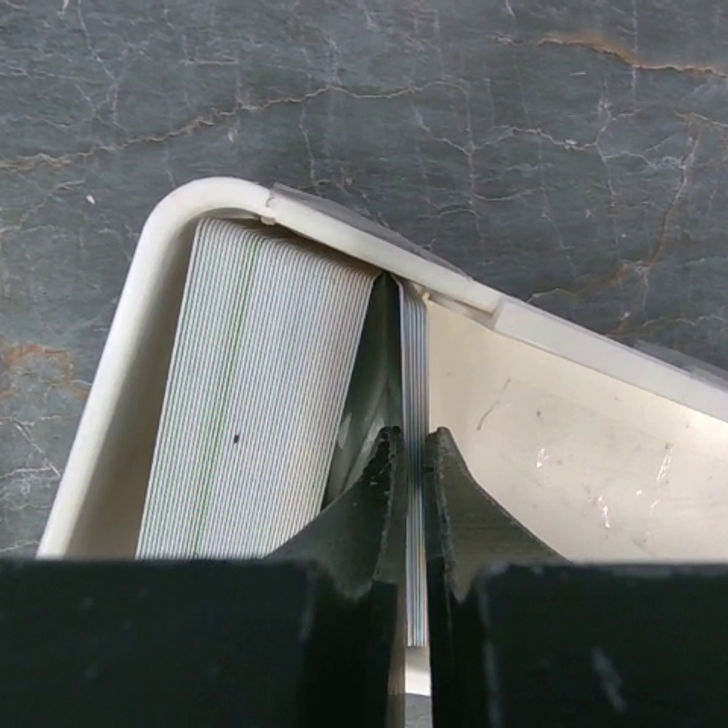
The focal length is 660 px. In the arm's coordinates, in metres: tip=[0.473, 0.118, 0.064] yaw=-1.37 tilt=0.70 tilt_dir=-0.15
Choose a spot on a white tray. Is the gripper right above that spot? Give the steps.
White tray: pixel (639, 458)
Spot straight below the gripper: (369, 381)
Error right in the image ≈ 0.093 m
Error up in the image ≈ -0.033 m
Image right, in the arm's axes = (cos(yaw), sin(yaw)) = (cos(-1.37), sin(-1.37)) = (0.199, -0.980)
Image up, in the arm's axes = (-sin(yaw), cos(yaw)) = (0.980, 0.199)
Move = error right × image right + error up × image up = 0.093 × (0.199, -0.980) + (-0.033) × (0.980, 0.199) = (-0.014, -0.098) m
New position = tip + move = (0.473, 0.118) + (-0.014, -0.098) = (0.459, 0.020) m
Distance to move = √((-0.014)² + (-0.098)²) = 0.099 m
Lined up (within 0.02 m)? 0.099 ≥ 0.02, so no
